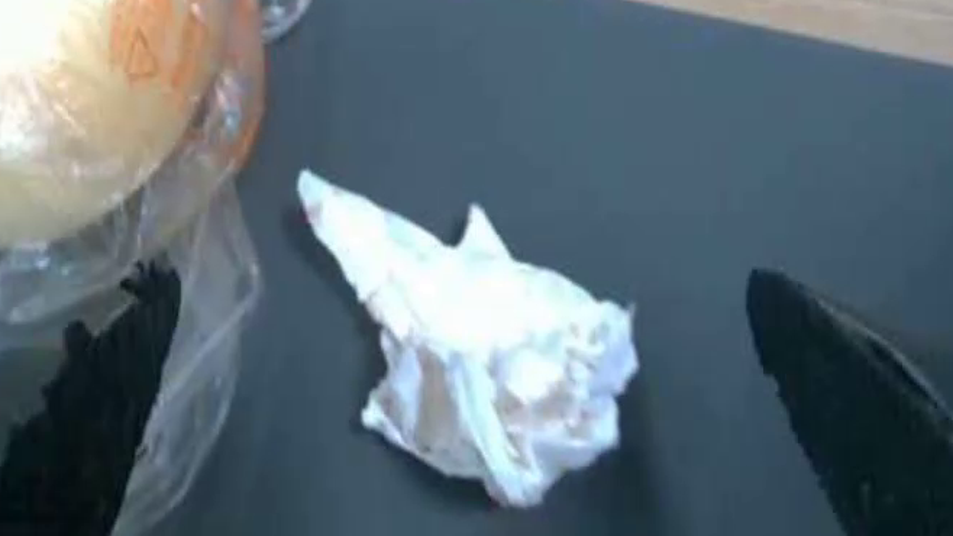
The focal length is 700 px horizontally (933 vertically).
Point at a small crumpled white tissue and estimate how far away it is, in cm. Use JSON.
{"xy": [497, 358], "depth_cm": 12.6}
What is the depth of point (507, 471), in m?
0.13
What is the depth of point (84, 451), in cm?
9.3
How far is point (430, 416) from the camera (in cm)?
13.3
